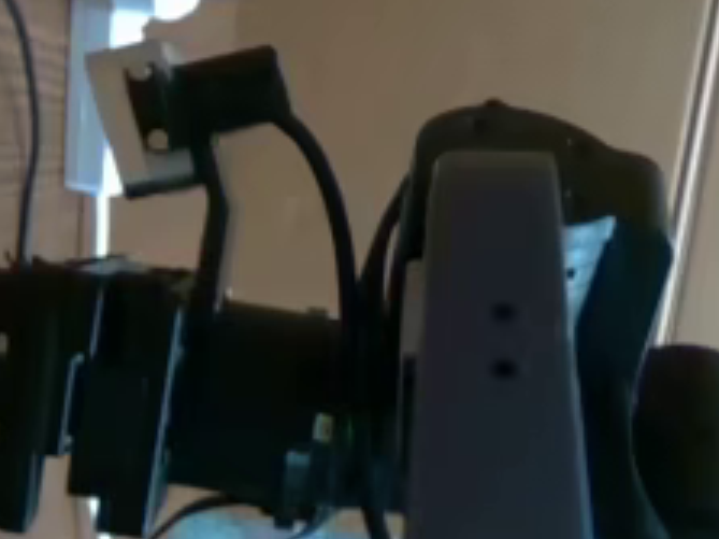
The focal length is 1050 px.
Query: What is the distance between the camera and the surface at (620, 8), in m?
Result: Roughly 0.970 m from the viewpoint.
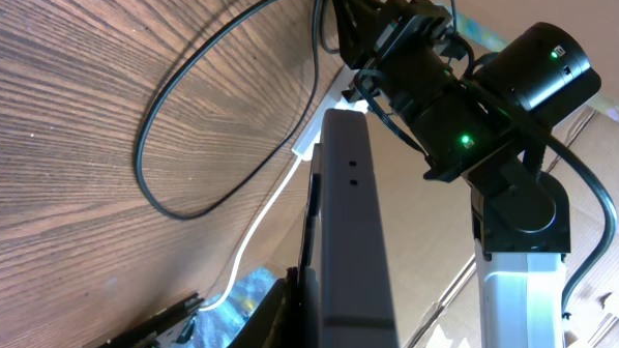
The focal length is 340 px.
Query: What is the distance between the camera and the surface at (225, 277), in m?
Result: Roughly 0.645 m from the viewpoint.
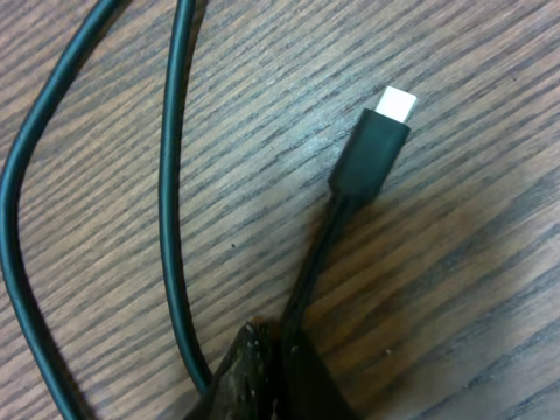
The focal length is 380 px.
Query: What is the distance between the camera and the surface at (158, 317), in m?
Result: Roughly 0.105 m from the viewpoint.
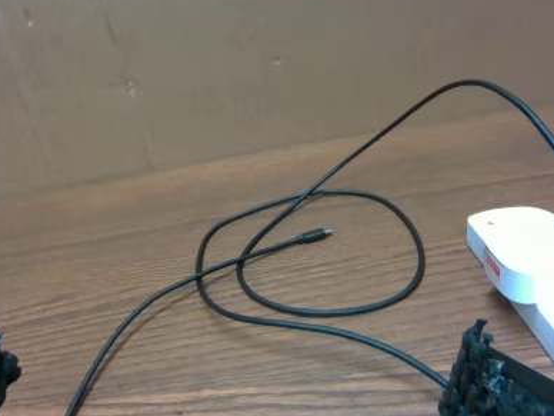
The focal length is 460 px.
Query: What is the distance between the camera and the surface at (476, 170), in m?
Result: Roughly 0.488 m from the viewpoint.
